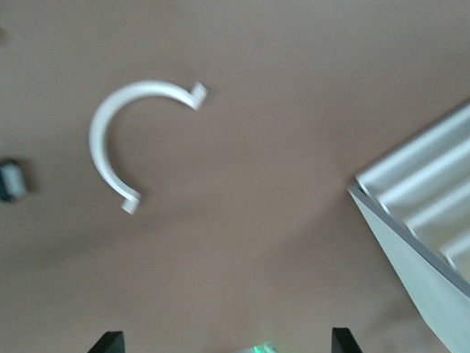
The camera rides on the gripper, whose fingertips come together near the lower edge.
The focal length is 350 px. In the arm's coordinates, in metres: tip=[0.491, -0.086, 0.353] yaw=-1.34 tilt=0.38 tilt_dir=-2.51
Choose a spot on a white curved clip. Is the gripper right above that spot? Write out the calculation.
White curved clip: at (147, 89)
Going straight down, the gripper lands at: (204, 142)
Offset right in the picture ~ -0.065 m
Offset up in the picture ~ 0.075 m
Picture right, in the arm's axes = (cos(yaw), sin(yaw)) = (cos(-1.34), sin(-1.34)) = (0.229, -0.973)
Picture up, in the arm's axes = (-sin(yaw), cos(yaw)) = (0.973, 0.229)
Move = offset right * picture right + offset up * picture up = -0.065 * (0.229, -0.973) + 0.075 * (0.973, 0.229) = (0.058, 0.080) m
Target = tip + move = (0.491, -0.086) + (0.058, 0.080) = (0.549, -0.006) m
Distance to move = sqrt(0.058**2 + 0.080**2) = 0.099 m
Lined up (within 0.02 m)? 0.099 >= 0.02, so no
